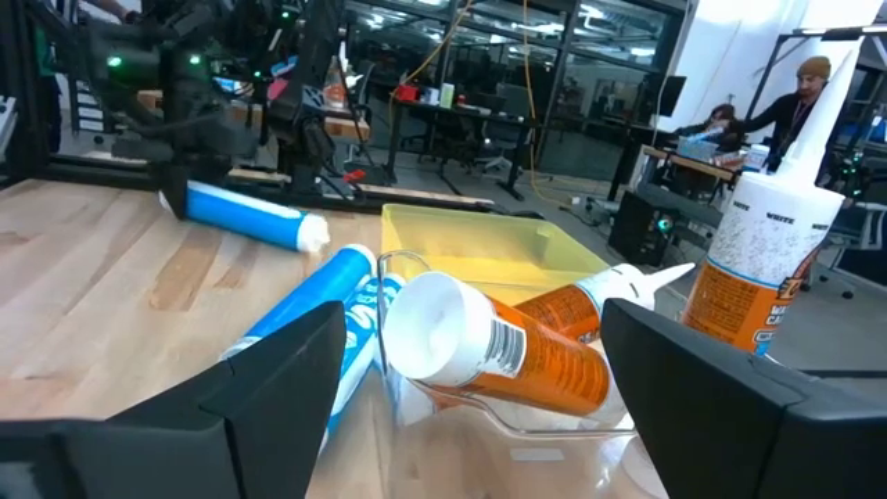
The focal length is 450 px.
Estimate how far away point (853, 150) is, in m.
2.937
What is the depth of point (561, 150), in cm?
510.7
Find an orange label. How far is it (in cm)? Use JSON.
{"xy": [559, 383], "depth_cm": 22.9}
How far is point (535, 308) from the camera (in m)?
0.327
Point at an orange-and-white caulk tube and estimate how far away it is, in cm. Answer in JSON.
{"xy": [568, 309], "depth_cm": 32.8}
